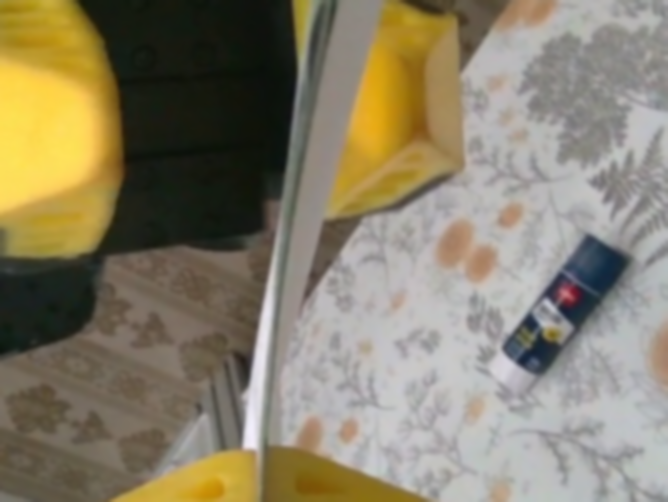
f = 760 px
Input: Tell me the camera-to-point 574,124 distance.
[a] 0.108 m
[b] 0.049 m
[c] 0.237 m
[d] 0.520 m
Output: d
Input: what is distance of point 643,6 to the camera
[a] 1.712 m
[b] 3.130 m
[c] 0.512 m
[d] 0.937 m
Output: c
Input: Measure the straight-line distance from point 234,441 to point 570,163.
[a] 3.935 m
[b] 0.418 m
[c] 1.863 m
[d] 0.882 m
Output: b
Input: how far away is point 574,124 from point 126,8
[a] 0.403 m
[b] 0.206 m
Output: a
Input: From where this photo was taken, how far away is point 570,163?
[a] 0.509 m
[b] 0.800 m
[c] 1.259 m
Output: a
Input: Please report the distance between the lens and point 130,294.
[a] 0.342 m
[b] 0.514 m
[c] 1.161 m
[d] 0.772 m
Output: d
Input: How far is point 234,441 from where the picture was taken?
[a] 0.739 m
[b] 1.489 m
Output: a
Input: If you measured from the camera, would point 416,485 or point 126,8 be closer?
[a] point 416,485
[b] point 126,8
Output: b
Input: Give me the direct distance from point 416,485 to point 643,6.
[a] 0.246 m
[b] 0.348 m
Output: b
